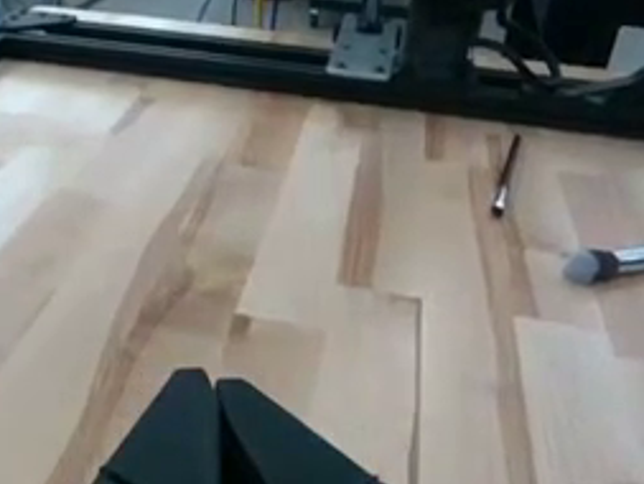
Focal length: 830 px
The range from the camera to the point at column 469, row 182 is twenty-two inches.
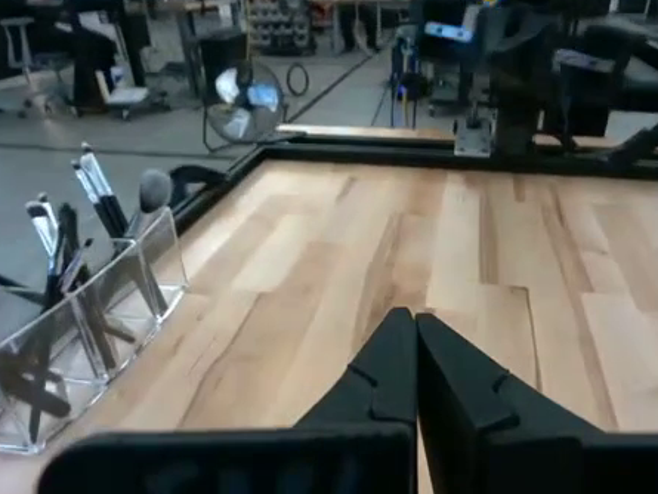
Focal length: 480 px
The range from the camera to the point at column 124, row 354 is fourteen inches.
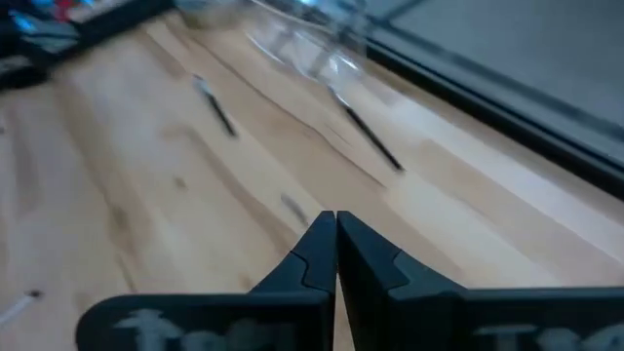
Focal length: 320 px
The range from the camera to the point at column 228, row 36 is nineteen inches.
